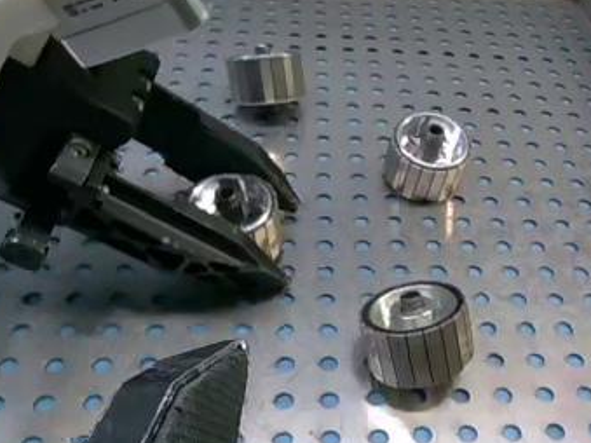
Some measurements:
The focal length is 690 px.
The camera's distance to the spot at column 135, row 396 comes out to 3 in.
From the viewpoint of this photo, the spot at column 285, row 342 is 9 in away.
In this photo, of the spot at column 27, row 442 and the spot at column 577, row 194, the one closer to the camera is the spot at column 27, row 442.
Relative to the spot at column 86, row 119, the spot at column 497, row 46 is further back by 8 in.
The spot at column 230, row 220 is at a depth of 11 in.
